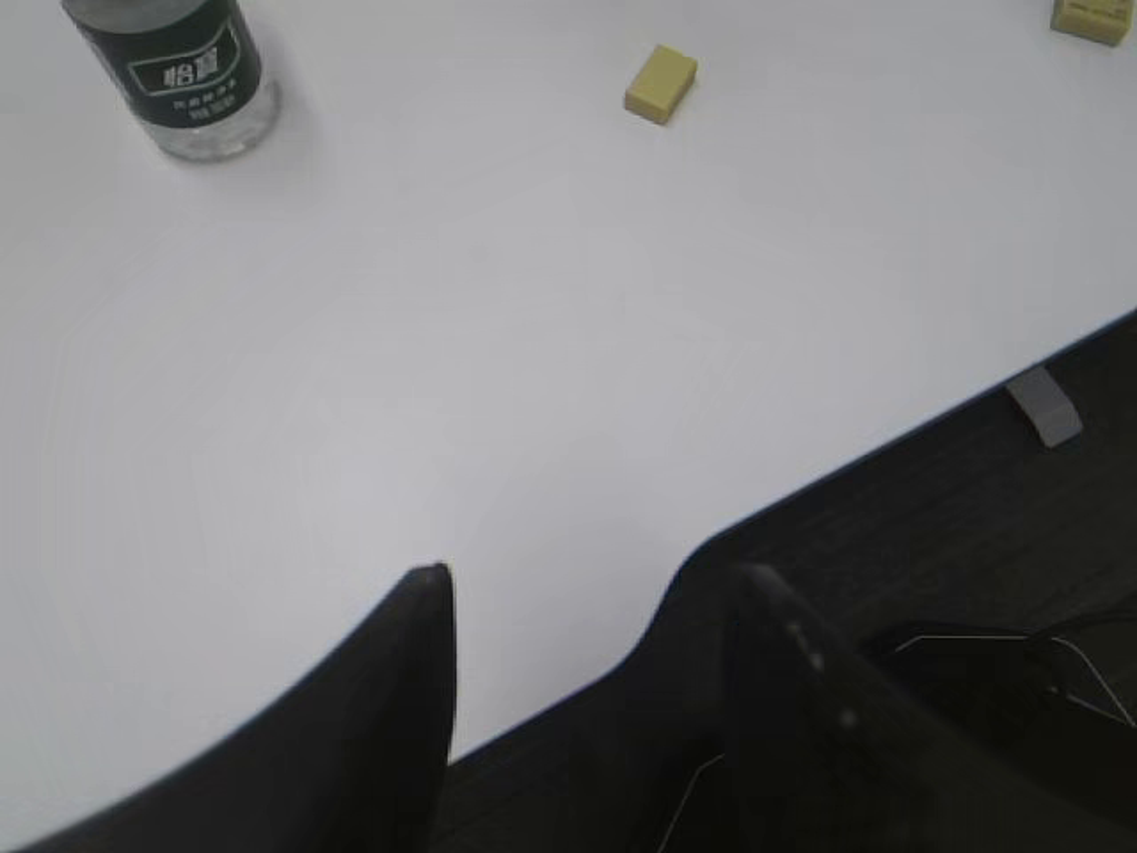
* **the yellow eraser at (661,84) aperture needed (mm):** 23
* **length estimate for the yellow eraser at (661,84) (mm):** 32
